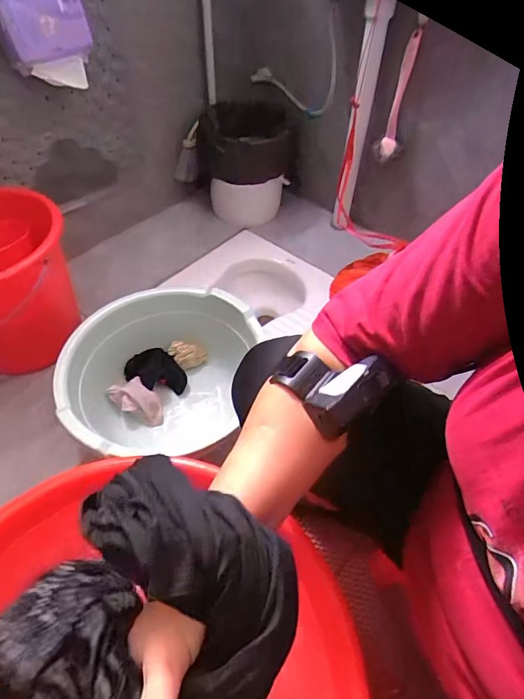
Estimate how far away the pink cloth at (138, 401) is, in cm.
83.7
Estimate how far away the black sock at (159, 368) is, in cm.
88.2
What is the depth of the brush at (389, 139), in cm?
98.0
